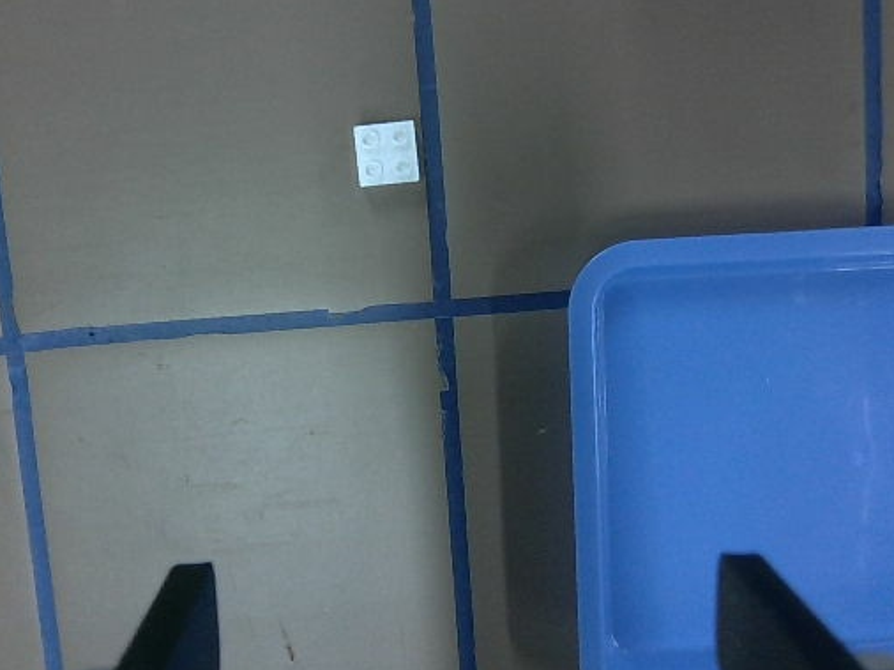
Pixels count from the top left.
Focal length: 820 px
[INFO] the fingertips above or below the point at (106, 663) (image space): Above.
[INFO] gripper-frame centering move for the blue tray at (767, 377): Right: 19.2 cm; down: 2.9 cm.
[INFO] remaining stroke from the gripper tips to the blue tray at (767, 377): 29.7 cm.
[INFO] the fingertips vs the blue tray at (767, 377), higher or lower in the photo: Lower.
